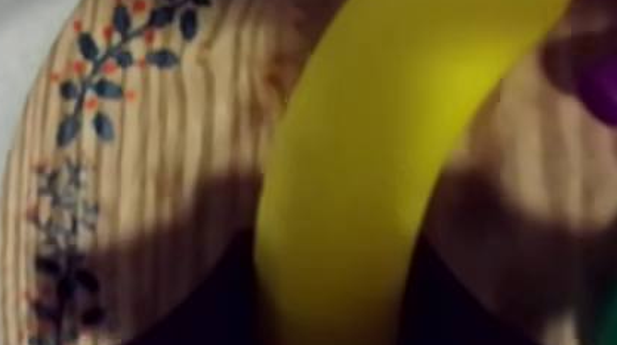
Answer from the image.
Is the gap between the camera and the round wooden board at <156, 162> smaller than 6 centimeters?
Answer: No.
